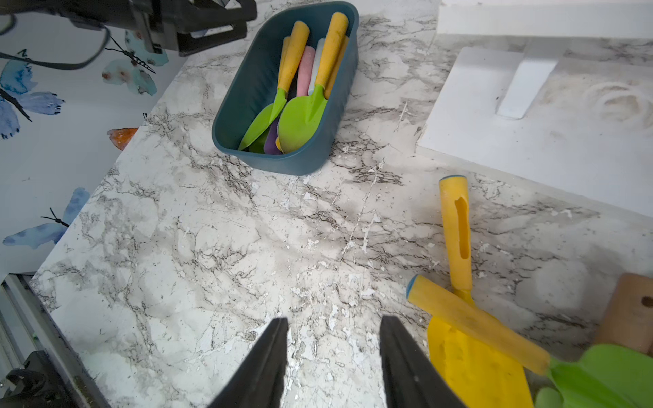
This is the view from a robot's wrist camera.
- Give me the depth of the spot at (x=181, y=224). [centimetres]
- about 35.2 centimeters
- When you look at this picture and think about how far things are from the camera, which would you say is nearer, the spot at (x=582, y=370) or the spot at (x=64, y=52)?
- the spot at (x=582, y=370)
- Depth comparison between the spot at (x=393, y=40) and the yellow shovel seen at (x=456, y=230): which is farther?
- the spot at (x=393, y=40)
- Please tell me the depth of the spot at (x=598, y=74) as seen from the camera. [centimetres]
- about 23.7 centimeters
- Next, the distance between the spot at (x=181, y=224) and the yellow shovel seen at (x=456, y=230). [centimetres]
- about 37.3 centimeters
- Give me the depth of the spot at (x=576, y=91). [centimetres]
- about 23.7 centimeters
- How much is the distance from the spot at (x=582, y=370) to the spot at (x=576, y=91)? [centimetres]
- about 24.5 centimeters
